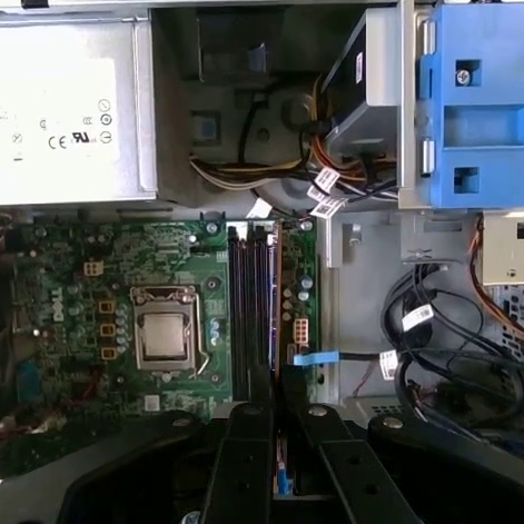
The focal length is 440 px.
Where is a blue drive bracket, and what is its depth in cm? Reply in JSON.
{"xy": [475, 101], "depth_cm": 17.9}
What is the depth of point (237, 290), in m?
0.337
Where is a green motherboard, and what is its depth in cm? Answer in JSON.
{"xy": [87, 325], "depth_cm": 34.6}
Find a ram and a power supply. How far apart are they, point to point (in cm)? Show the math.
Ram: pixel (275, 325), depth ~ 32.7 cm
Power supply: pixel (9, 114), depth ~ 19.1 cm
Gap in the image plane ~ 16.9 cm
Depth gap = 32.7 - 19.1 = 13.6 cm
Total distance = sqrt(gap in the image plane**2 + depth gap**2) = sqrt(16.9**2 + 13.6**2) = 21.7 cm
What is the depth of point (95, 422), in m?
0.351
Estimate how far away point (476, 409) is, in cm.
32.6
